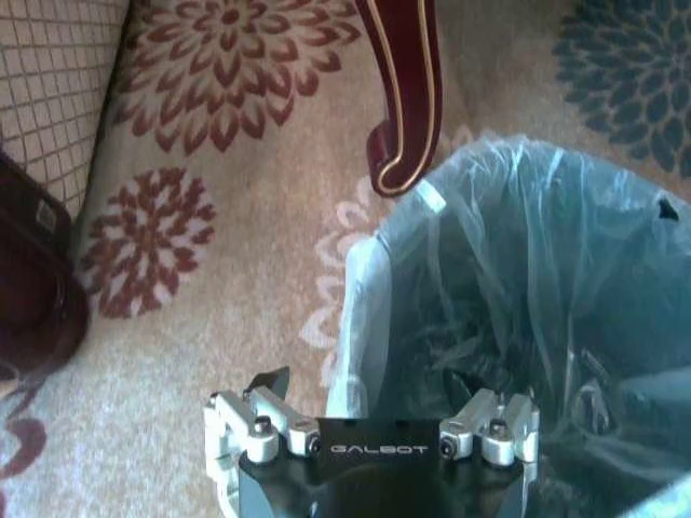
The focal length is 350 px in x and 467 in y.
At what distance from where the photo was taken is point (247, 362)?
1.680 ft

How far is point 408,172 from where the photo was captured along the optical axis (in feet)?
1.784

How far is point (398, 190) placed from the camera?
0.568 meters
